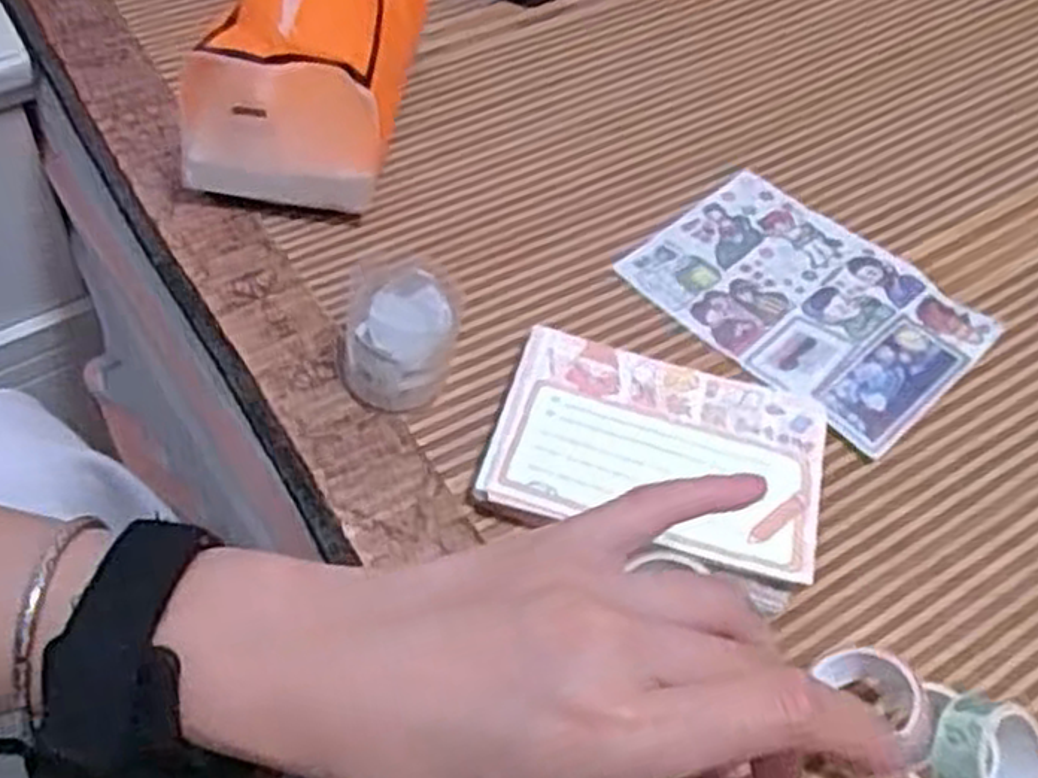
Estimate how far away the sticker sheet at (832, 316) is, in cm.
46.9
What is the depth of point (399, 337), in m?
0.391
